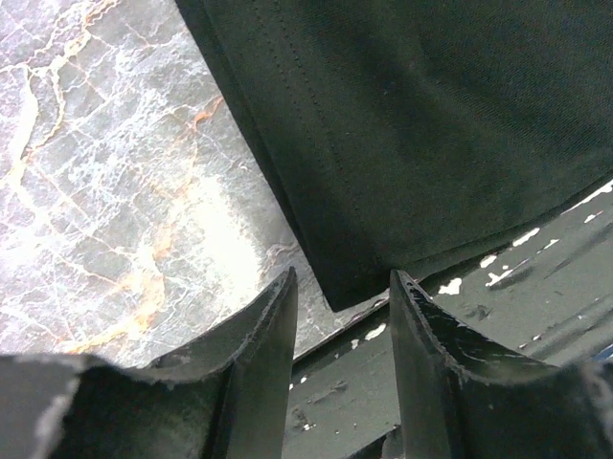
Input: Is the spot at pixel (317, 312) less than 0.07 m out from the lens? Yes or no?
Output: No
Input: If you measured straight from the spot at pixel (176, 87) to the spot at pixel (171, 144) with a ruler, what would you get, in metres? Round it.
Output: 0.02 m
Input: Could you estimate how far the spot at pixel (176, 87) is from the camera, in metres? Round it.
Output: 0.14 m
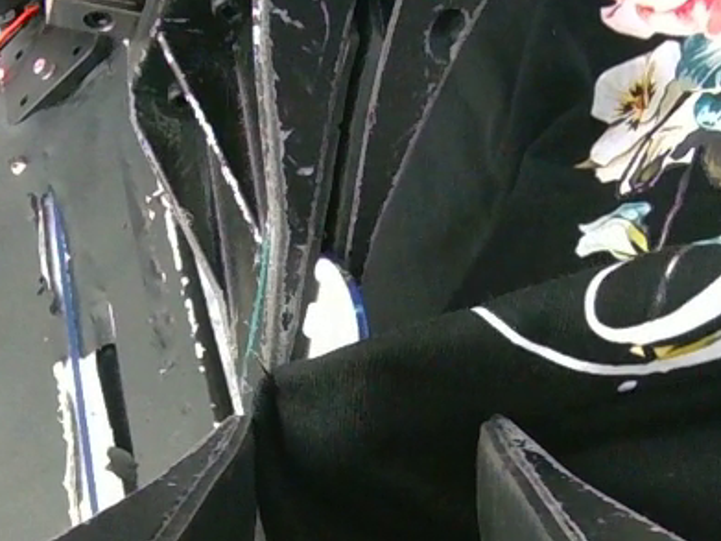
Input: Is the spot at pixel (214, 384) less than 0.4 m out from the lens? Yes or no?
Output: Yes
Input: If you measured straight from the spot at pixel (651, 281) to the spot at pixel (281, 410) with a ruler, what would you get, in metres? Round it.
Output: 0.07 m
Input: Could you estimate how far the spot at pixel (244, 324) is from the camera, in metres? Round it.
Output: 0.16 m
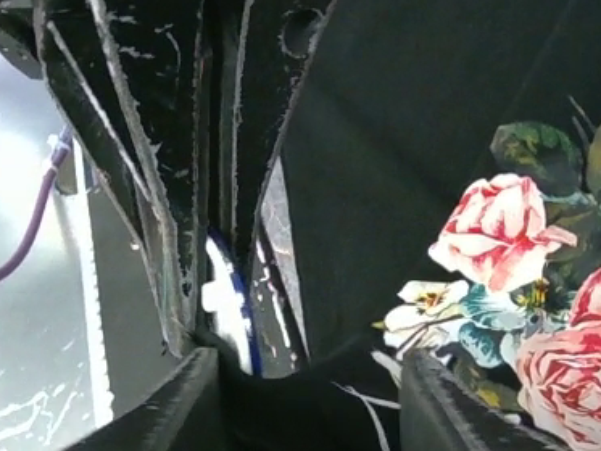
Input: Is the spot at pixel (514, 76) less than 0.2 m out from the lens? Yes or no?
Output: No
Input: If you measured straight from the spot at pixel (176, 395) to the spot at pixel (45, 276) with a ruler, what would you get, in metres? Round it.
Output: 0.40 m
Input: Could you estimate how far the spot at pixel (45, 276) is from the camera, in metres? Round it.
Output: 0.48 m
